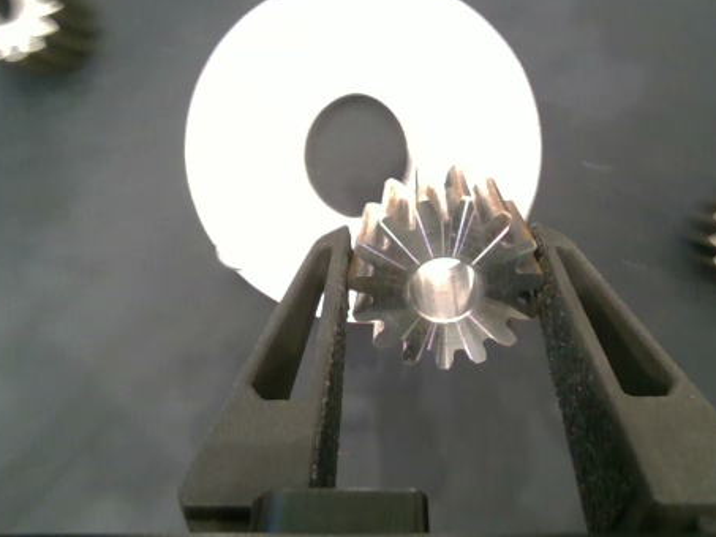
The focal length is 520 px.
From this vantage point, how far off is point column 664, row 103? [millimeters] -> Close to 191 mm.
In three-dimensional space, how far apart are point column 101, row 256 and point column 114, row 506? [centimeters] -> approx 12.6 cm
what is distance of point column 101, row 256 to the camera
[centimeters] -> About 24.4 cm from the camera.
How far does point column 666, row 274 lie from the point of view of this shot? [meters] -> It's roughly 0.201 m from the lens.
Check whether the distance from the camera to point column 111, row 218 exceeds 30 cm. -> no
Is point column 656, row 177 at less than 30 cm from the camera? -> yes
